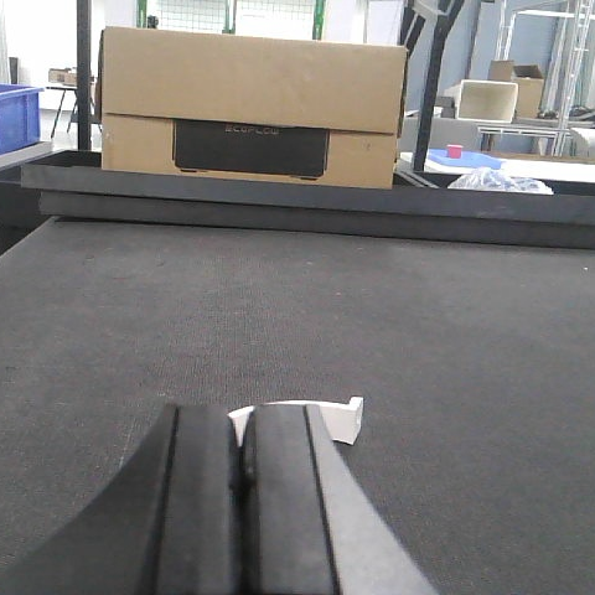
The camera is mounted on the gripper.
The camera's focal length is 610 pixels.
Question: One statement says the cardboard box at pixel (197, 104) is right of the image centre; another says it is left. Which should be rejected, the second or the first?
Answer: The first.

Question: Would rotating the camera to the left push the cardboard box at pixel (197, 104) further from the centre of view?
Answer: No.

